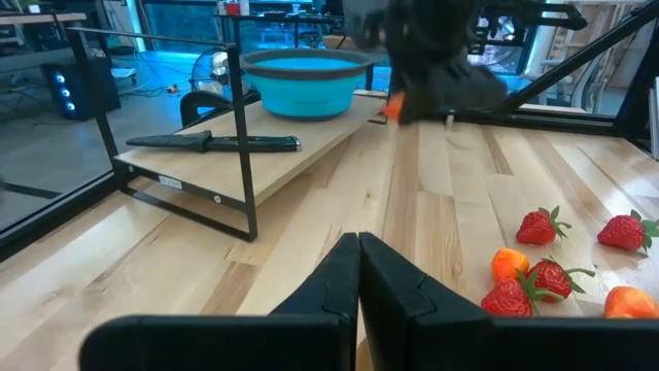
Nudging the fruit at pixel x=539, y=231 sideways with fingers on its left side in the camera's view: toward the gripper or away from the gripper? away from the gripper
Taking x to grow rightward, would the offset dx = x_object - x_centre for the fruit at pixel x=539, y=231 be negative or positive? positive
